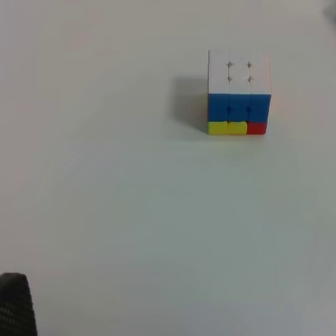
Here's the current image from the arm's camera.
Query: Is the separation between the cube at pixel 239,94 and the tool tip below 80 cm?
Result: Yes.
